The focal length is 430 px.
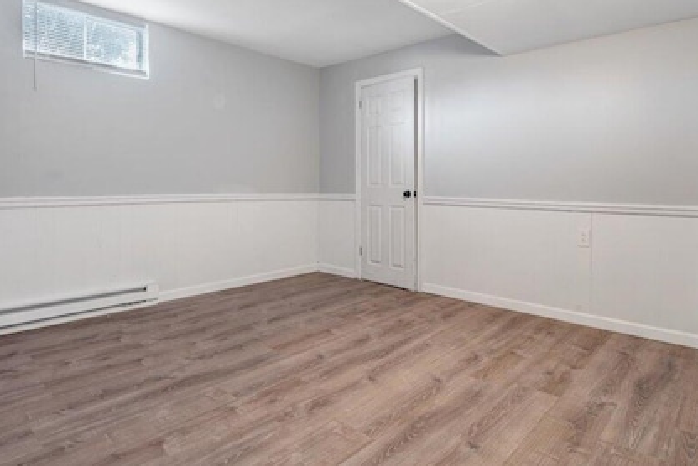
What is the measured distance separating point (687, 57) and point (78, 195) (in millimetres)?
4604

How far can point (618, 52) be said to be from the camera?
2.97 m

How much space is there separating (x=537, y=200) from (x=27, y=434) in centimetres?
351

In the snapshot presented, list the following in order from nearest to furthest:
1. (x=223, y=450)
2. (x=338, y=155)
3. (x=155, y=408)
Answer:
(x=223, y=450) → (x=155, y=408) → (x=338, y=155)

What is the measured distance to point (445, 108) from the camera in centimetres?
396

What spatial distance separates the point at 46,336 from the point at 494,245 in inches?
139

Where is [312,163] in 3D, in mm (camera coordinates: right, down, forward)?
(-433, -886, 5205)

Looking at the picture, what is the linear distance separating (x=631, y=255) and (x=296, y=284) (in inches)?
122

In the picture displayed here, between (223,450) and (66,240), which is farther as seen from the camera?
(66,240)

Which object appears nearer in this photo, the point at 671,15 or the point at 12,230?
the point at 671,15

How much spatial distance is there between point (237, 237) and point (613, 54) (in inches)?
148

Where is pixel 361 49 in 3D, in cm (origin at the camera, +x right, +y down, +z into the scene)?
(14, -197, 435)

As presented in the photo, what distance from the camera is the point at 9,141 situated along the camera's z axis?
310 cm

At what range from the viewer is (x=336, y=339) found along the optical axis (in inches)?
120

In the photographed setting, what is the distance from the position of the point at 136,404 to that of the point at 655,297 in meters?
3.30

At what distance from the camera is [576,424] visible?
1.98 m

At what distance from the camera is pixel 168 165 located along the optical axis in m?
3.96

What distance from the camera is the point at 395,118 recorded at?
438 centimetres

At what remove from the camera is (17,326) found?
319 cm

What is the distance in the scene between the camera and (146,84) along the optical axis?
3716 mm

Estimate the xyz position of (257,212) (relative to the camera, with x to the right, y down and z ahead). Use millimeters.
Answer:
(-987, -256, 4679)

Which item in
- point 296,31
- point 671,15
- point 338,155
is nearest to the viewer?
point 671,15

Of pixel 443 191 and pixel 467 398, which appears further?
pixel 443 191
